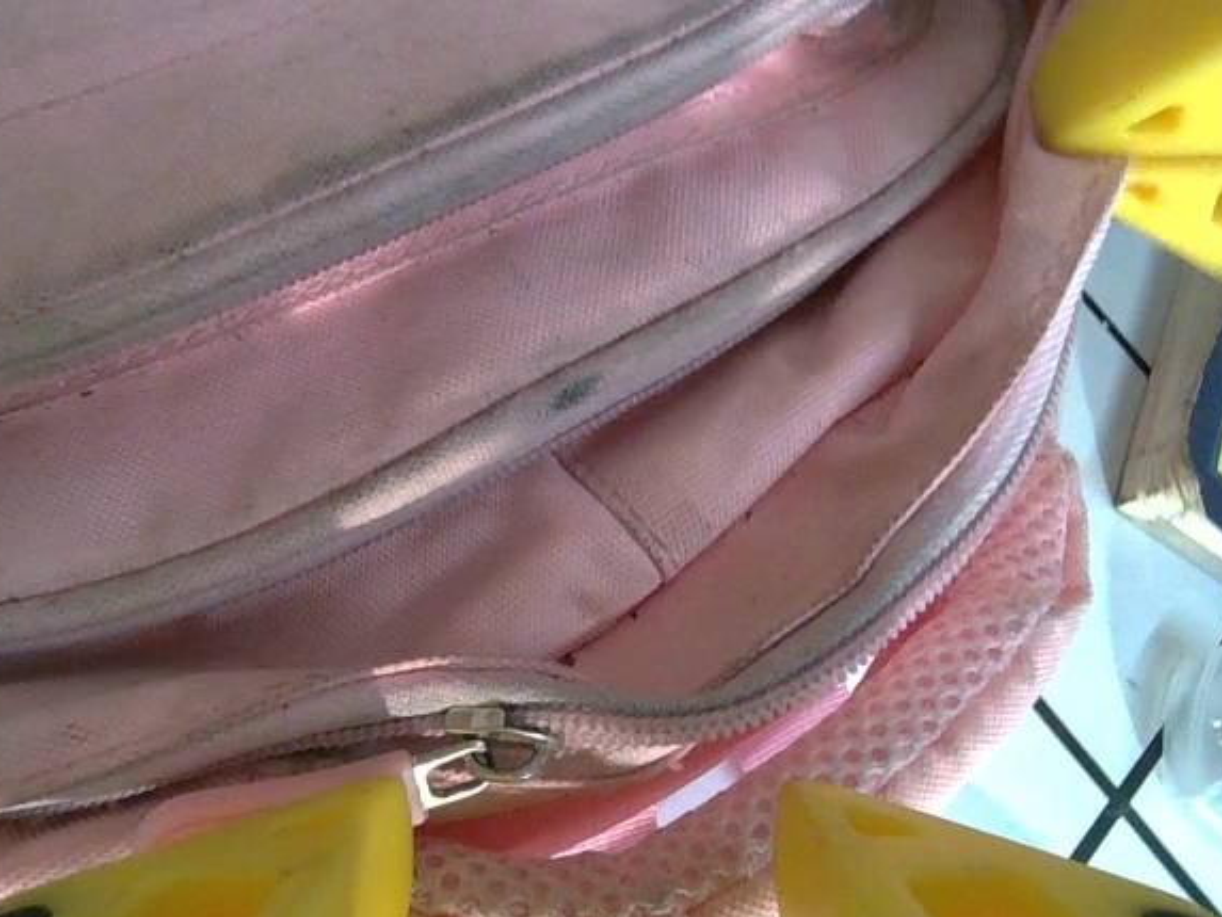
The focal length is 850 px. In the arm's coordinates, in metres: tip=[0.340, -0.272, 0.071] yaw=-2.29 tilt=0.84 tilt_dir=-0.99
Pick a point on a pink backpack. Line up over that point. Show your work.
Pink backpack: pixel (508, 404)
Where the gripper would land: (565, 822)
Error right in the image ≈ -0.012 m
Error up in the image ≈ 0.047 m
Image right, in the arm's axes = (cos(yaw), sin(yaw)) = (cos(-2.29), sin(-2.29)) = (-0.659, -0.752)
Image up, in the arm's axes = (-sin(yaw), cos(yaw)) = (0.752, -0.659)
Move = error right × image right + error up × image up = -0.012 × (-0.659, -0.752) + 0.047 × (0.752, -0.659) = (0.043, -0.022) m
Target = tip + move = (0.340, -0.272) + (0.043, -0.022) = (0.383, -0.294) m
Distance to move = √(0.043² + (-0.022)²) = 0.048 m
Lined up before moving (within 0.02 m)? 0.048 ≥ 0.02, so no
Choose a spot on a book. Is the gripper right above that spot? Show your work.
Book: pixel (1191, 485)
Where the gripper would land: (565, 822)
Error right in the image ≈ 0.163 m
Error up in the image ≈ 0.075 m
Image right, in the arm's axes = (cos(yaw), sin(yaw)) = (cos(-2.29), sin(-2.29)) = (-0.659, -0.752)
Image up, in the arm's axes = (-sin(yaw), cos(yaw)) = (0.752, -0.659)
Move = error right × image right + error up × image up = 0.163 × (-0.659, -0.752) + 0.075 × (0.752, -0.659) = (-0.051, -0.172) m
Target = tip + move = (0.340, -0.272) + (-0.051, -0.172) = (0.289, -0.444) m
Distance to move = √((-0.051)² + (-0.172)²) = 0.179 m
Lined up (within 0.02 m)? 0.179 ≥ 0.02, so no
